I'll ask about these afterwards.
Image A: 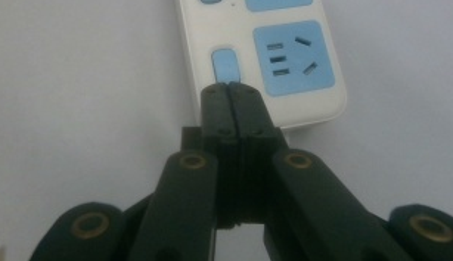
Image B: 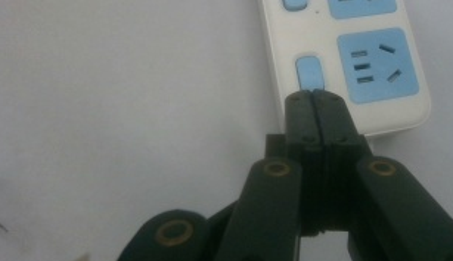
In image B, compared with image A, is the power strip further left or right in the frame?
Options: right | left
right
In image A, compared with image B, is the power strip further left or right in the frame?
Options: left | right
left
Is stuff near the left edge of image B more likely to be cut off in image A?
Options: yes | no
yes
